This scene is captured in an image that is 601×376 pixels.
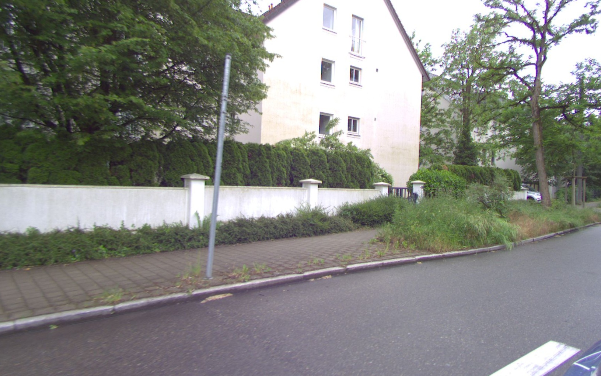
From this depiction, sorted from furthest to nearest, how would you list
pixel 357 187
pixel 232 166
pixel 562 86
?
pixel 562 86 > pixel 357 187 > pixel 232 166

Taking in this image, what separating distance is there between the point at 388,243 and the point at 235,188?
13.0ft

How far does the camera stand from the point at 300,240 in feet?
29.0

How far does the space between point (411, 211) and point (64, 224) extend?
7475 mm

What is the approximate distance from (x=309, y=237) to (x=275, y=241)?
45.3 inches

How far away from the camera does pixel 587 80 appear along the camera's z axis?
1527 centimetres

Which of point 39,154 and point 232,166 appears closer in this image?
point 39,154

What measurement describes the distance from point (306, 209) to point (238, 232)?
283cm

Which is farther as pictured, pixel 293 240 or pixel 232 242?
pixel 293 240

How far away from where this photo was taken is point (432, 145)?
32645 millimetres

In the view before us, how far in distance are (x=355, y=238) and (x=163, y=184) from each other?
15.7 feet

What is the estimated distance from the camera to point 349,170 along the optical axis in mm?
13029

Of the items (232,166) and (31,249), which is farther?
(232,166)

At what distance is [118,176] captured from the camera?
25.5ft

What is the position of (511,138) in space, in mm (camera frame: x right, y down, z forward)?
(10291, -2317, 18096)

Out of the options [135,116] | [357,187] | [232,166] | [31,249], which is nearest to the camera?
[31,249]

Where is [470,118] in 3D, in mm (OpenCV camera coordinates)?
(12753, -5060, 27792)

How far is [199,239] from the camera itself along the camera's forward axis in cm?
779

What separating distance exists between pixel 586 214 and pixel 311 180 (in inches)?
470

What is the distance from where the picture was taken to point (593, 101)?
14.3 meters

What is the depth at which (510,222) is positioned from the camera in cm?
1015

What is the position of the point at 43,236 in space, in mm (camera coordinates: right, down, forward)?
(-4492, 817, 6291)

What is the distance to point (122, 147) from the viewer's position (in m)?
7.73
